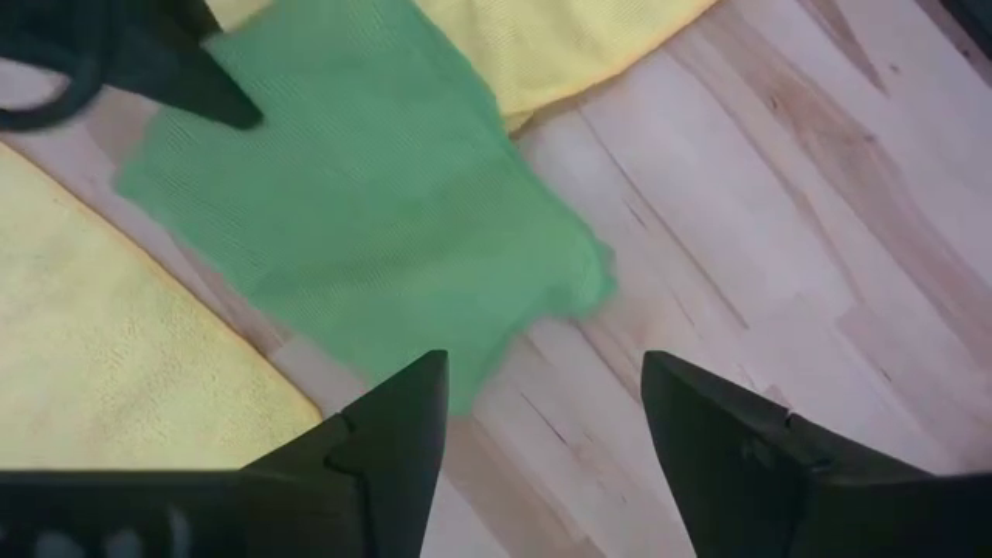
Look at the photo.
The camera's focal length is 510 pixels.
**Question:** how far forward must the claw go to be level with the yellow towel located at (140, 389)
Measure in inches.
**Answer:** 6.4 in

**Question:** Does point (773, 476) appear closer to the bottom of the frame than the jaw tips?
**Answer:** Yes

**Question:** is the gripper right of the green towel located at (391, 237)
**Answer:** Yes

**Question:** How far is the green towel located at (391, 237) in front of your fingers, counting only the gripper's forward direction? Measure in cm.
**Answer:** 16.2 cm

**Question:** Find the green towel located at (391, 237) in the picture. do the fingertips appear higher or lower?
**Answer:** Lower

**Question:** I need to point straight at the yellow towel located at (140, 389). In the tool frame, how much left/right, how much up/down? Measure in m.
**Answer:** Left by 0.227 m, down by 0.111 m

